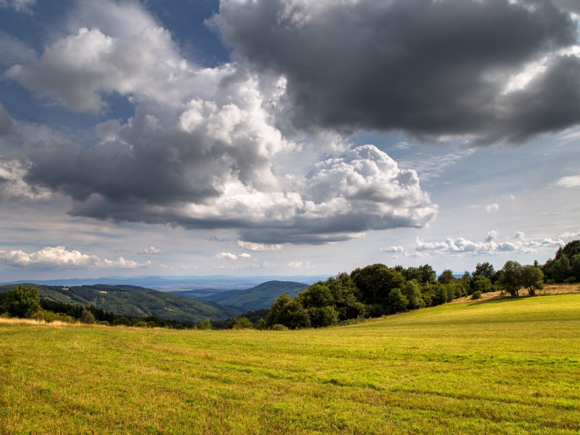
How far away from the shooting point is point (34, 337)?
2695cm

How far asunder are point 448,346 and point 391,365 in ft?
28.0

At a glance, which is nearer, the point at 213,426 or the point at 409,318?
the point at 213,426

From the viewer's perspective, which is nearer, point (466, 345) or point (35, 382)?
point (35, 382)

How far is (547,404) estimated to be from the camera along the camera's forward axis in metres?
12.3

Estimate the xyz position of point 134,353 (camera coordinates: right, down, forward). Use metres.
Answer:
(-11.08, 9.84, 22.33)

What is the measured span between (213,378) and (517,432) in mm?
13569

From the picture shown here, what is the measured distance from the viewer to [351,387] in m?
15.2

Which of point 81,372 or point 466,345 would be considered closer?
point 81,372

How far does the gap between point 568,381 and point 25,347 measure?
110 feet

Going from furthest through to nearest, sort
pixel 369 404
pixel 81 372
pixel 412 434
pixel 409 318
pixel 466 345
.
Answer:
pixel 409 318
pixel 466 345
pixel 81 372
pixel 369 404
pixel 412 434

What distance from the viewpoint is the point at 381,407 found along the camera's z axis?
12.5 meters

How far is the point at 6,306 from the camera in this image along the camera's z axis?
78.2 metres

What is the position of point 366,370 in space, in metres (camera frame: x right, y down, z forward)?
(4.60, 9.19, 18.28)

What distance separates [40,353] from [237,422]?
1729cm

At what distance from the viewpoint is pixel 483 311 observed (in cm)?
6297

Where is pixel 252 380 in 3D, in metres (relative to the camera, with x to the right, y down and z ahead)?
(-1.93, 8.67, 16.29)

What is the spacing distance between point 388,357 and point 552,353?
1089cm

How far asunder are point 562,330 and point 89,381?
39892 mm

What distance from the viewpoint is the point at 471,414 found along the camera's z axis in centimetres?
1169

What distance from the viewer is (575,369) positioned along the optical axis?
16.7m

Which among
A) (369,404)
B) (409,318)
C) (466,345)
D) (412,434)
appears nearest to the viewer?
(412,434)

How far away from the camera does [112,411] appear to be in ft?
39.7
